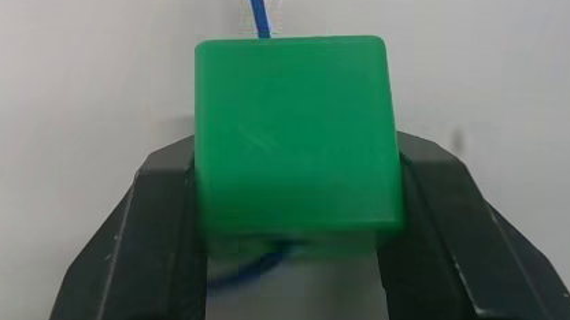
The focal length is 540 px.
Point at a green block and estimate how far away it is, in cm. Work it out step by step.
Pixel: (298, 157)
Endpoints: (196, 150), (396, 143)
Apparent size = sqrt((396 - 196)**2 + (150 - 143)**2) = 200 px
Real size ~ 2.8 cm
Depth = focal length * real size / apparent size = 540 * 2.8 / 200 = 7.6 cm
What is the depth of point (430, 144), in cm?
8.2
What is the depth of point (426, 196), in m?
0.068
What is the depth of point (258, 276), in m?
0.089
